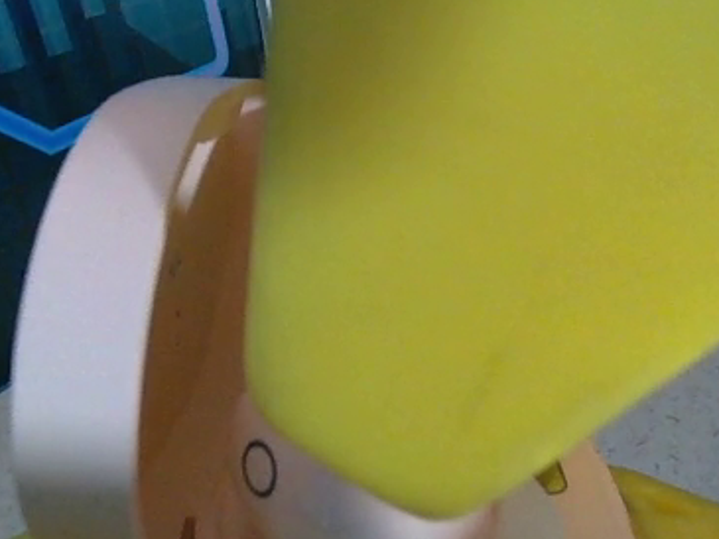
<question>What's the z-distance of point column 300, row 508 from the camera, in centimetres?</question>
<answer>Approximately 5.8 centimeters</answer>
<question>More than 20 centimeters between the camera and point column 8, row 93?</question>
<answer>Yes</answer>
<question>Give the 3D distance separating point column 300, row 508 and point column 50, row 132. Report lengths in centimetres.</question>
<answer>Approximately 62.0 centimeters</answer>
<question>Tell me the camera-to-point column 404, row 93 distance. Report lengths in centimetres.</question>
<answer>Approximately 3.2 centimeters</answer>
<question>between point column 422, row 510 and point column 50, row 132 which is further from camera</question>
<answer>Point column 50, row 132</answer>
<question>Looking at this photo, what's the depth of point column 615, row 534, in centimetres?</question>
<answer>Approximately 6.4 centimeters</answer>
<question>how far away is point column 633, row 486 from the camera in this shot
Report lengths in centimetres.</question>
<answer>Approximately 7.7 centimeters</answer>
